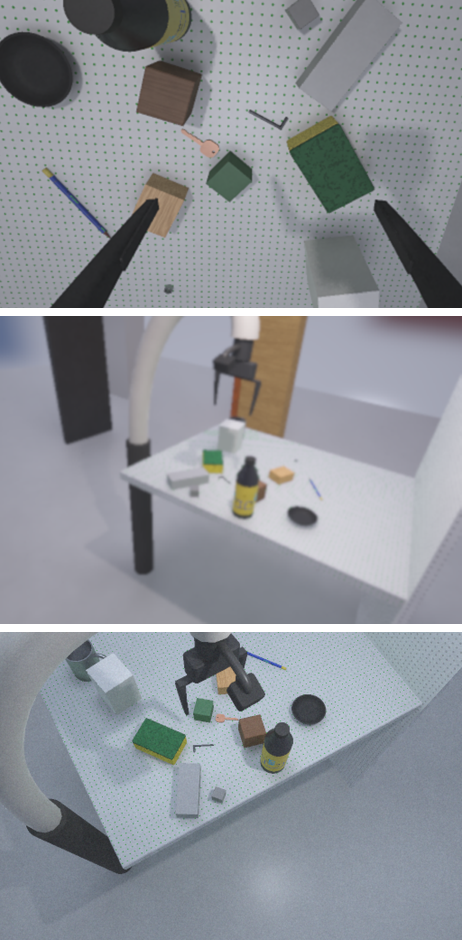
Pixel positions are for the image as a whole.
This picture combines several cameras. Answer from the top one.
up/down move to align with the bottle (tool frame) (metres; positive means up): 0.084
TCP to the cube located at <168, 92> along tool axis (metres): 0.186
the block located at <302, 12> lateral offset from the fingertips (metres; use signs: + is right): 0.038
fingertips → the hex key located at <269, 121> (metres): 0.243
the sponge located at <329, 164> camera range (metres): 0.364
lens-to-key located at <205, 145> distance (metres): 0.387
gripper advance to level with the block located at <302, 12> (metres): 0.223
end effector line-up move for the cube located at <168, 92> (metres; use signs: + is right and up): (-0.104, 0.005)
